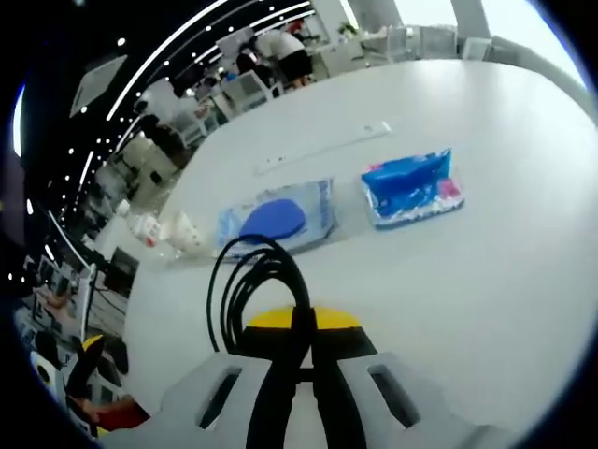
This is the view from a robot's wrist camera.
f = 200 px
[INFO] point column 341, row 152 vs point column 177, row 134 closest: point column 341, row 152
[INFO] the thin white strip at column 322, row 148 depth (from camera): 37.8 cm
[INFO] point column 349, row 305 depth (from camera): 19.0 cm
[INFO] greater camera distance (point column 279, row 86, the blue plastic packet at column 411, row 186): point column 279, row 86
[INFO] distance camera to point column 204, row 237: 36.7 cm
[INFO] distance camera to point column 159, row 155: 345.9 cm
